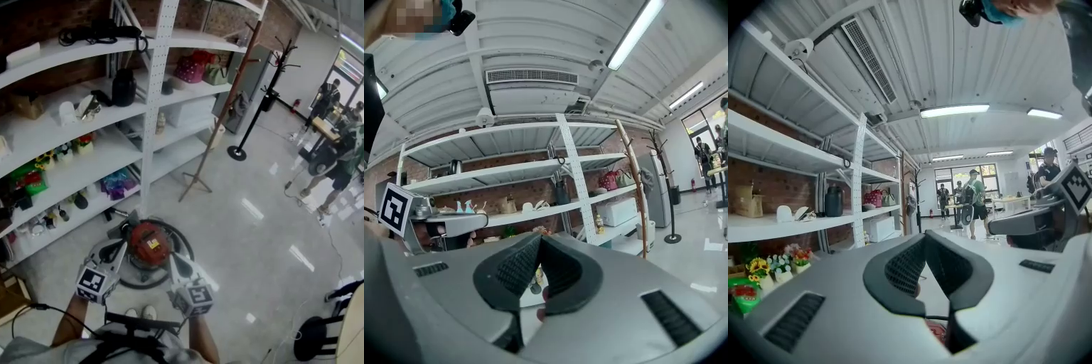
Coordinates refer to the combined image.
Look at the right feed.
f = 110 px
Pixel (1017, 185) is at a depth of 3.85 m.
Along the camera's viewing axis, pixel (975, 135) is 2.85 m out.
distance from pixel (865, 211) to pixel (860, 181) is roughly 0.35 m
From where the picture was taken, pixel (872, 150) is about 1.52 m away.
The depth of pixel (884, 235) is 1.29 m.
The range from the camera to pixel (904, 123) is 2.41 m.
